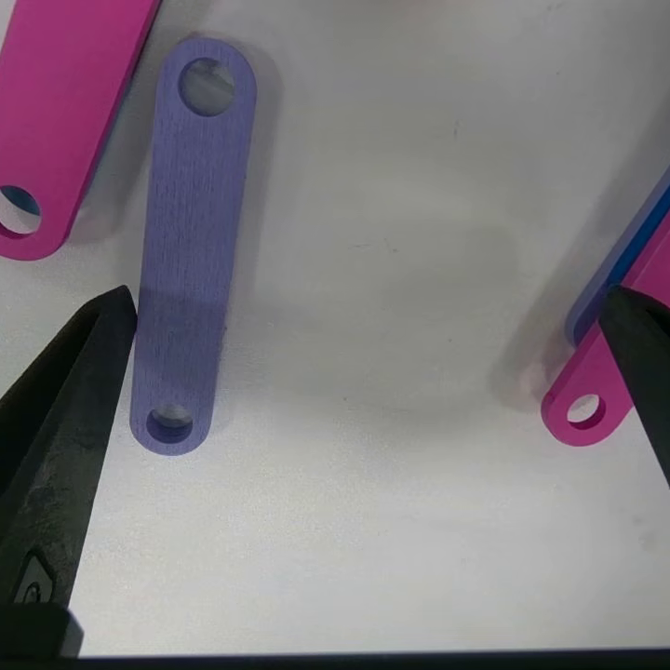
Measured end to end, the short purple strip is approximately 0.09 m.
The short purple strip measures 0.02 m across.
